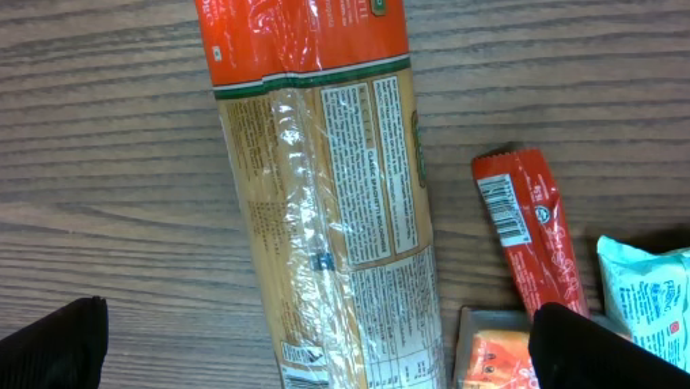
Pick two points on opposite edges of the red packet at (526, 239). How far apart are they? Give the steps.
Real size ≈ 2.8 cm
Edges: (504, 248), (565, 224)
Size in pixels = √((565 − 504)² + (248 − 224)²) = 66 px
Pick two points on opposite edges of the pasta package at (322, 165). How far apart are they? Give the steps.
Real size ≈ 8.0 cm
Edges: (235, 178), (420, 152)
Size in pixels = √((420 − 235)² + (178 − 152)²) = 187 px
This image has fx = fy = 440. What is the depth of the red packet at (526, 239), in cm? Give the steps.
Distance = focal length × real size / size in pixels = 440 × 2.8 / 66 = 18.7 cm
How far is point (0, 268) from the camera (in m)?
0.23
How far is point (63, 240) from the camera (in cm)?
22.6
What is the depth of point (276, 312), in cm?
20.4
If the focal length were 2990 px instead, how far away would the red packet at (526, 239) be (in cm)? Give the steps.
Distance = focal length × real size / size in pixels = 2990 × 2.8 / 66 = 126.8 cm
